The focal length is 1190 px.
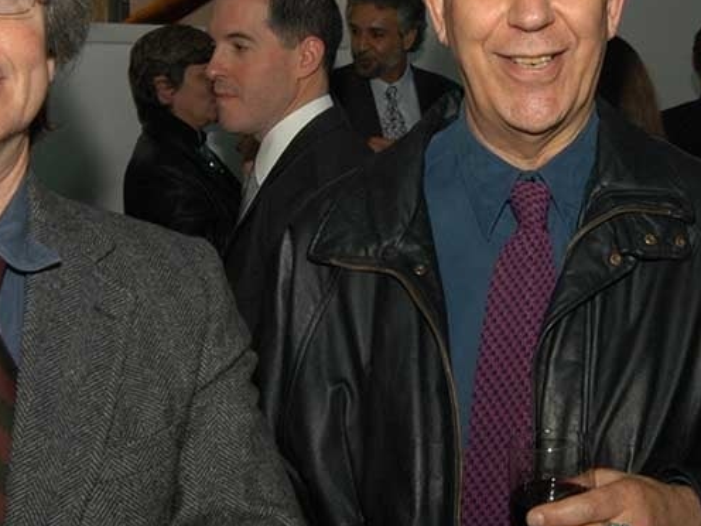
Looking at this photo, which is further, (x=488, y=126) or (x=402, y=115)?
(x=402, y=115)

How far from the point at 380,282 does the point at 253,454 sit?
0.35m

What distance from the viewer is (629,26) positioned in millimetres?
7384

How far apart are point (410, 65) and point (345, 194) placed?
13.0 ft

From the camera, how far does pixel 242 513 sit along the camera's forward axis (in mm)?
1635

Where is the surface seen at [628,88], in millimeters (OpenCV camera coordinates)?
(1046, -661, 4371)

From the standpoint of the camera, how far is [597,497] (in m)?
1.55

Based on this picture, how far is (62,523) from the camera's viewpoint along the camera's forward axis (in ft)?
5.17

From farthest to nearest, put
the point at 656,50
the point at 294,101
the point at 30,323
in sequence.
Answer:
the point at 656,50 > the point at 294,101 > the point at 30,323

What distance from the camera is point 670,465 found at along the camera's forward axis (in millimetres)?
1727

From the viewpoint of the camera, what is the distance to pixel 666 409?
177 centimetres

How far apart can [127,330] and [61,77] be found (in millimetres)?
482

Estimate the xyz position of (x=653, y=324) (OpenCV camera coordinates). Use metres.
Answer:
(0.46, 0.10, 1.78)

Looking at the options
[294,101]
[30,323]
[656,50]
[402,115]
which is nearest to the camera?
[30,323]

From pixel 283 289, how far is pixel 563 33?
60cm

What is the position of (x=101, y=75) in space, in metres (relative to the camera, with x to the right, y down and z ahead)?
(-1.00, -0.77, 5.07)

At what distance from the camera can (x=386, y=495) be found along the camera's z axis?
183 cm

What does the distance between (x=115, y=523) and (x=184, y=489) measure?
4.0 inches

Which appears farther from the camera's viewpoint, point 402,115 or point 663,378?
point 402,115

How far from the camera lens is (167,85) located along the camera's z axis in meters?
4.62

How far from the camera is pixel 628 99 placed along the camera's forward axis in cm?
437

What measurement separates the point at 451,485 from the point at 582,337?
0.30m
